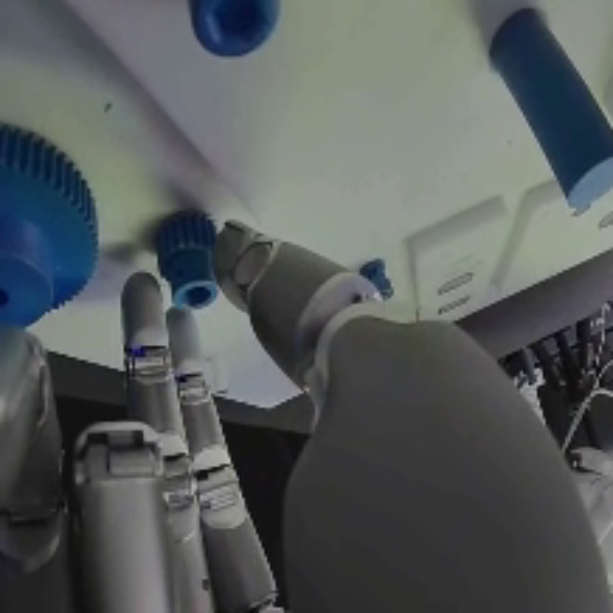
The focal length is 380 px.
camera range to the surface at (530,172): 16.3 centimeters
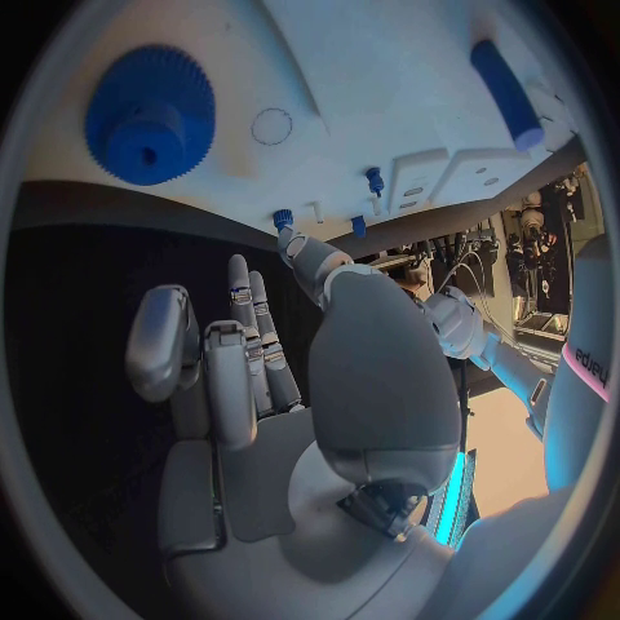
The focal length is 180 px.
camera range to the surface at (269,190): 14.2 centimeters
